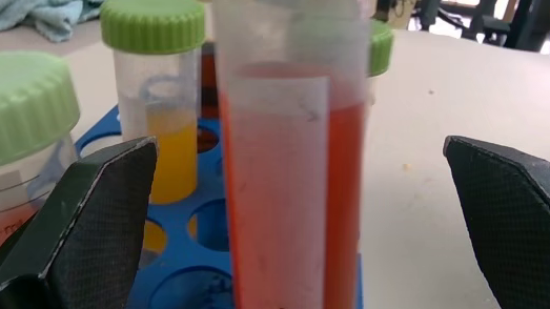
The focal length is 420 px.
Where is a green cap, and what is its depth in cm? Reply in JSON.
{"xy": [149, 23], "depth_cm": 12.8}
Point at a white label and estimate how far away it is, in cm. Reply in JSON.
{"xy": [276, 270], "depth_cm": 8.2}
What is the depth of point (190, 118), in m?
0.151
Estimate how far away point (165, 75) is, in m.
0.137
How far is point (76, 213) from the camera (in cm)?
6.5
